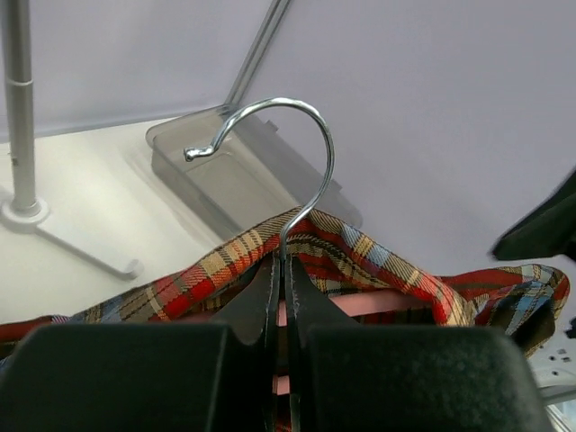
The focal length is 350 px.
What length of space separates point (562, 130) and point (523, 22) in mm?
191

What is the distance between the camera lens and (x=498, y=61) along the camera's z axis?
0.612 m

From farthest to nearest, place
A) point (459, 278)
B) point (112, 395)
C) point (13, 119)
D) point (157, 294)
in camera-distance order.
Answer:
point (13, 119)
point (459, 278)
point (157, 294)
point (112, 395)

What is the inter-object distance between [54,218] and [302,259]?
0.522 m

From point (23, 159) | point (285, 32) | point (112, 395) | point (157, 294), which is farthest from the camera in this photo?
point (285, 32)

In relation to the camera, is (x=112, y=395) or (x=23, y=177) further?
(x=23, y=177)

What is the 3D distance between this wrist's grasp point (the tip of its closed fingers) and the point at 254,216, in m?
0.631

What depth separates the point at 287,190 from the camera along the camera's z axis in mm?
891

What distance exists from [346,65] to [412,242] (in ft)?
1.421

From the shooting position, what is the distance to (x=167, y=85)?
2.551 feet

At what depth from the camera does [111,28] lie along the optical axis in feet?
1.908

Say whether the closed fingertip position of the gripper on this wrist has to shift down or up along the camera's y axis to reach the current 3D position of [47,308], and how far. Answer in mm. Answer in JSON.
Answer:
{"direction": "down", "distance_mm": 101}

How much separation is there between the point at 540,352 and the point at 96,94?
2.759 ft

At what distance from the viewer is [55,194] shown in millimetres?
572

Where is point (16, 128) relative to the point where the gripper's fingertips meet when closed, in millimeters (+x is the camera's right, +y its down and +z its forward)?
(-305, -122, 241)

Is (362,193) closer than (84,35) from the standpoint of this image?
No

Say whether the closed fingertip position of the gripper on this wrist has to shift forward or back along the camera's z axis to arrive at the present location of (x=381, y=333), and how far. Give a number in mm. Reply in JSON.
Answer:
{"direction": "back", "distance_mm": 115}

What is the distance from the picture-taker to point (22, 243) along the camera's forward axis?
503mm

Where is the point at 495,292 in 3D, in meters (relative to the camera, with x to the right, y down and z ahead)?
(0.102, 0.036, 0.172)

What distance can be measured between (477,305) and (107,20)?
0.666 meters

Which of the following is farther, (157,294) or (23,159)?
(23,159)

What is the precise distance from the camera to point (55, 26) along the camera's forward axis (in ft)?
1.708

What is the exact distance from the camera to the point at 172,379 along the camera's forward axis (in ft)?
0.103

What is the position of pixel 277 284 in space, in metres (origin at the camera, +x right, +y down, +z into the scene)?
(-0.004, 0.021, 0.111)

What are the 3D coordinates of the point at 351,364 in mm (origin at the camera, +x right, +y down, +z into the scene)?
(6, 13, 32)

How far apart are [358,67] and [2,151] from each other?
690 mm

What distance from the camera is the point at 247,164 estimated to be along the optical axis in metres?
0.874
